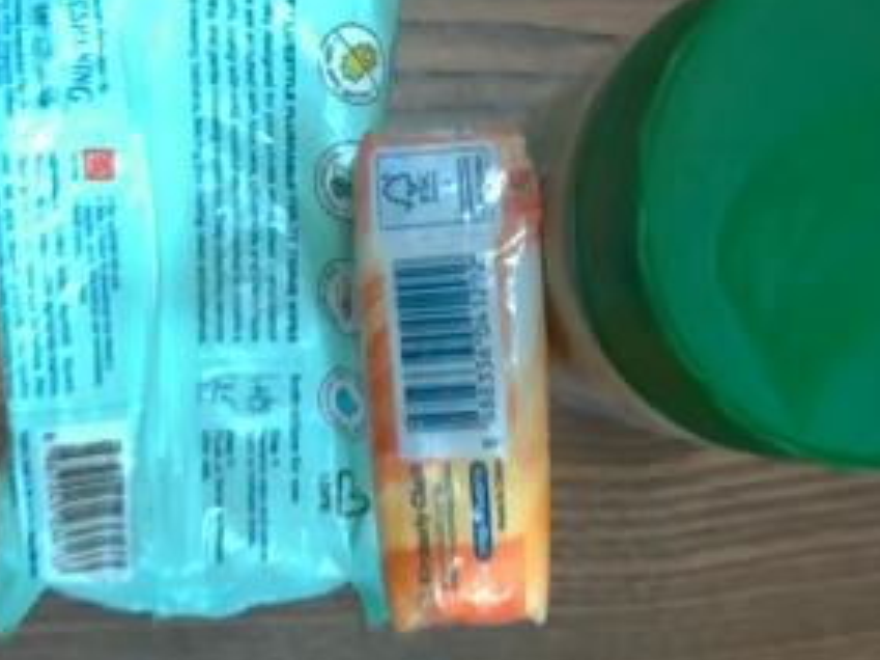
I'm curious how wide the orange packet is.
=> 25 millimetres.
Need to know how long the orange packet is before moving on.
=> 71 millimetres.
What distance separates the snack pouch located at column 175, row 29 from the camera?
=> 162 millimetres.
